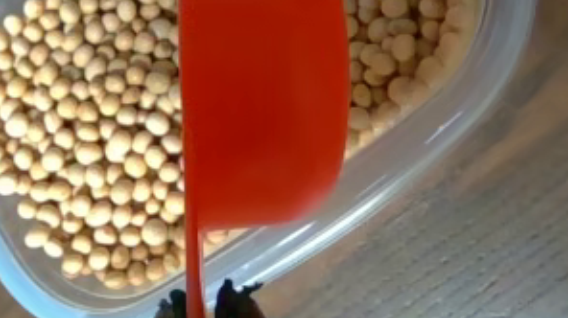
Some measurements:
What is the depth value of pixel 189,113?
9.8 centimetres.
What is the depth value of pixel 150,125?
17.6 centimetres.
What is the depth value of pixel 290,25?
10.2 centimetres.
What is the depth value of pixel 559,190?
19.7 centimetres.
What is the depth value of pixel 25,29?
18.0 centimetres.
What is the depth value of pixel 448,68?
15.1 centimetres.
